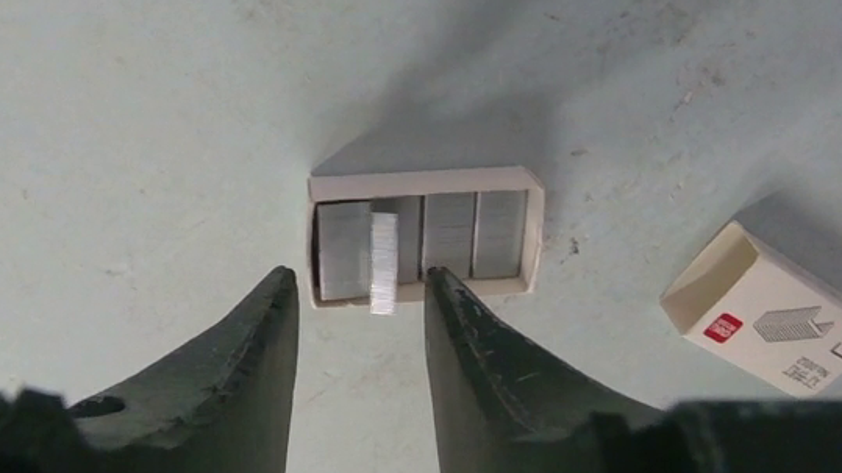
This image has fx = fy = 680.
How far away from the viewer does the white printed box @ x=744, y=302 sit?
The white printed box @ x=744, y=302 sits about 6.9 inches away.

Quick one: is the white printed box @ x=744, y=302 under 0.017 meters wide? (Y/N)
N

